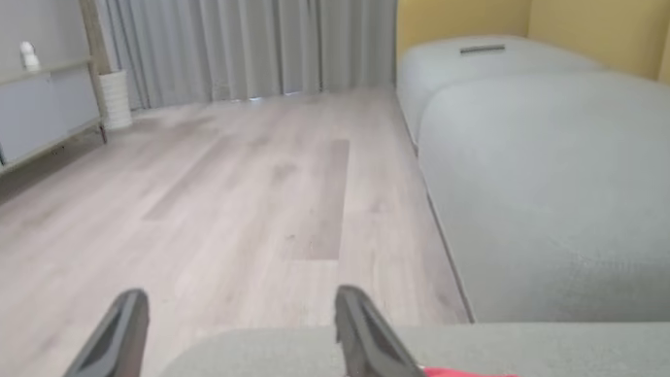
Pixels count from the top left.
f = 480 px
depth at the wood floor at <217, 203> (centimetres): 177.4
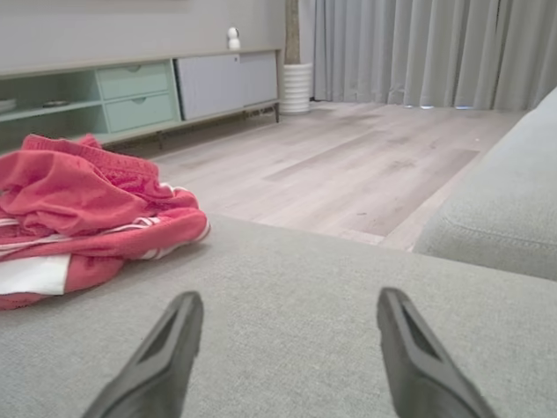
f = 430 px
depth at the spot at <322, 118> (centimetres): 342.2
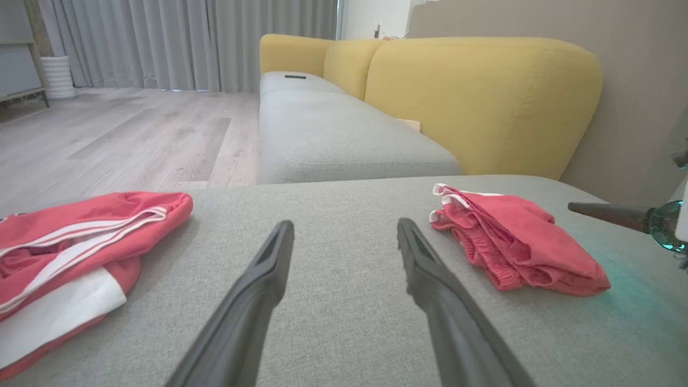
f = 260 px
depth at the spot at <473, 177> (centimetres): 56.1
